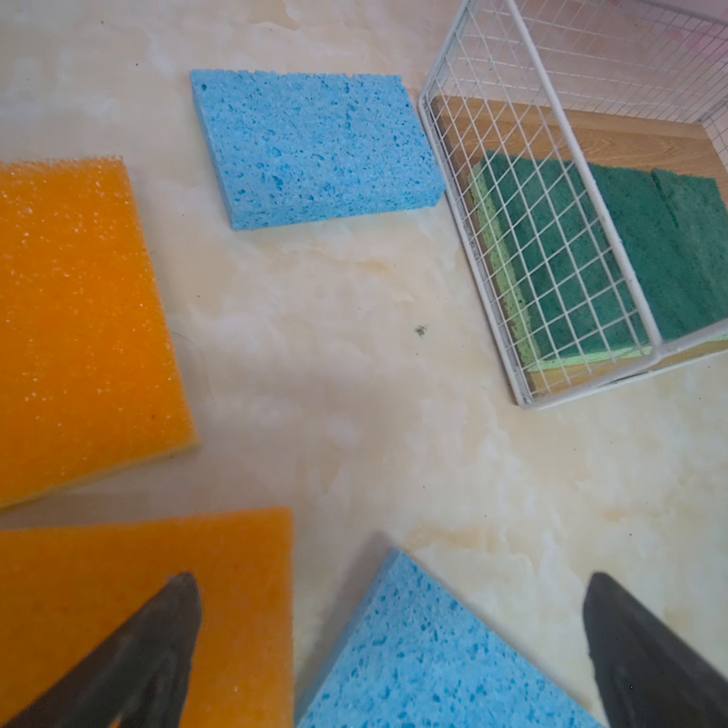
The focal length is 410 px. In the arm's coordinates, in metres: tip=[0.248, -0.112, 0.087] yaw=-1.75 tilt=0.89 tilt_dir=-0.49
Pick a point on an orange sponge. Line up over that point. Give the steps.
Orange sponge: pixel (9, 599)
Where the gripper would land: (312, 572)
Offset right in the image ≈ -0.091 m
Offset up in the image ≈ -0.002 m
Image right, in the arm's axes = (cos(yaw), sin(yaw)) = (cos(-1.75), sin(-1.75)) = (-0.178, -0.984)
Image up, in the arm's axes = (-sin(yaw), cos(yaw)) = (0.984, -0.178)
Move = offset right × image right + offset up × image up = -0.091 × (-0.178, -0.984) + (-0.002) × (0.984, -0.178) = (0.014, 0.090) m
Goal = tip + move = (0.248, -0.112) + (0.014, 0.090) = (0.262, -0.022) m
Distance to move = √(0.014² + 0.090²) = 0.091 m
Already lined up (within 0.02 m)? 0.091 ≥ 0.02, so no
